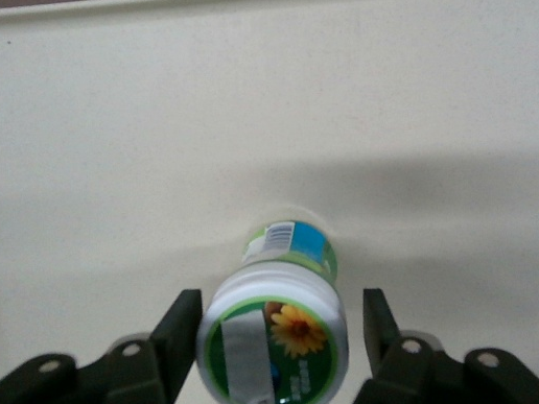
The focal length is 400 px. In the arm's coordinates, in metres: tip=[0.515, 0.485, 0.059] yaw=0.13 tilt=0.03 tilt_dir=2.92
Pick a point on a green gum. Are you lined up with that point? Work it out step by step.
Green gum: pixel (279, 334)
Where the gripper would land: (283, 301)
Offset right in the picture ≈ 0.000 m
Offset up in the picture ≈ -0.004 m
Picture right, in the arm's axes = (cos(yaw), sin(yaw)) = (cos(0.13), sin(0.13)) = (0.992, 0.130)
Picture up, in the arm's axes = (-sin(yaw), cos(yaw)) = (-0.130, 0.992)
Move = offset right × picture right + offset up × picture up = 0.000 × (0.992, 0.130) + (-0.004) × (-0.130, 0.992) = (0.001, -0.004) m
Goal = tip + move = (0.515, 0.485) + (0.001, -0.004) = (0.516, 0.481) m
Distance to move = √(0.001² + (-0.004)²) = 0.004 m
Lined up (within 0.02 m)? 0.004 < 0.02, so yes
